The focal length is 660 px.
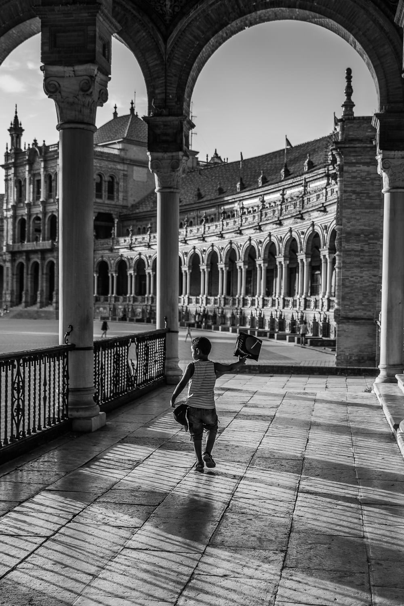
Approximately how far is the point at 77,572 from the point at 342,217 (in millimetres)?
19615

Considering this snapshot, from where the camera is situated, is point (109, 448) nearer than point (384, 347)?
Yes

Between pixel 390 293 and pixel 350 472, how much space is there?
19.5 feet

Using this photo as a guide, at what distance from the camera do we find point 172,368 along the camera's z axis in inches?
484

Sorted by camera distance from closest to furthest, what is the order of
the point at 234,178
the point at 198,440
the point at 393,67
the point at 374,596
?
the point at 374,596 → the point at 198,440 → the point at 393,67 → the point at 234,178

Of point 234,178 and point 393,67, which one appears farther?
point 234,178

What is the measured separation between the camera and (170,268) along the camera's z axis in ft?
39.2

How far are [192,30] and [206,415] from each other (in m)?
7.93

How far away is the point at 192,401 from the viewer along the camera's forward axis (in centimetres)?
619

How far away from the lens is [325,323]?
35.8m

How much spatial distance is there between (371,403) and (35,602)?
7.60 m

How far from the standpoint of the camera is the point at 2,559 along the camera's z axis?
3932 millimetres

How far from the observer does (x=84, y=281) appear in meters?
7.90

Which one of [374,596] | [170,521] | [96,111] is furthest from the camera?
[96,111]

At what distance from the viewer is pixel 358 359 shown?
21.2 metres

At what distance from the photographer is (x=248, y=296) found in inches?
1987

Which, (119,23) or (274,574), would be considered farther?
(119,23)

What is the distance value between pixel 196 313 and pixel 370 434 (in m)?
47.0

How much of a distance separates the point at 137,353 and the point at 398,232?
4.95 metres

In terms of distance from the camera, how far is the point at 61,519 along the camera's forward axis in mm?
4660

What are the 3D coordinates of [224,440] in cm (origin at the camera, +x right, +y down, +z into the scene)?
(25, 154, 734)

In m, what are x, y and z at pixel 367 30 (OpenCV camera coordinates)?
(2.79, -4.60, 11.14)

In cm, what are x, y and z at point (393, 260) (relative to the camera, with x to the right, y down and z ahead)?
(332, -73, 1142)
